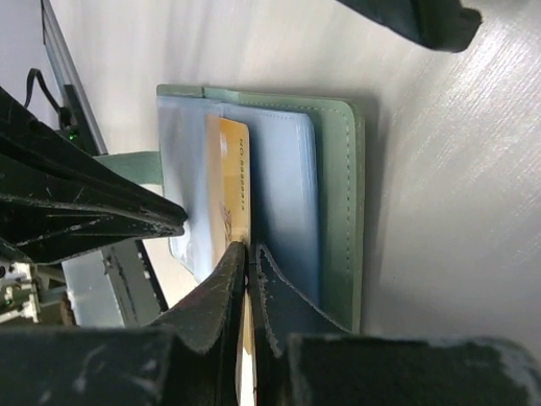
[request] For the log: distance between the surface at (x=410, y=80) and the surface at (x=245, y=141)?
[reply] about 6.0 cm
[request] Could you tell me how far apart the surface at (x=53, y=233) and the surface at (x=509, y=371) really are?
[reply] about 20.4 cm
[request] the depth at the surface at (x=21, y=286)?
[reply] about 292.0 cm
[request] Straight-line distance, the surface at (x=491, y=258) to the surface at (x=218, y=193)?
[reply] about 10.6 cm
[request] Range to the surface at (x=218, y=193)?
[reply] about 16.7 cm
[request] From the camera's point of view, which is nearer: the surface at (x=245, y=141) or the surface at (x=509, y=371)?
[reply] the surface at (x=509, y=371)
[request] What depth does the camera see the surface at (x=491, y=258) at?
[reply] about 8.6 cm
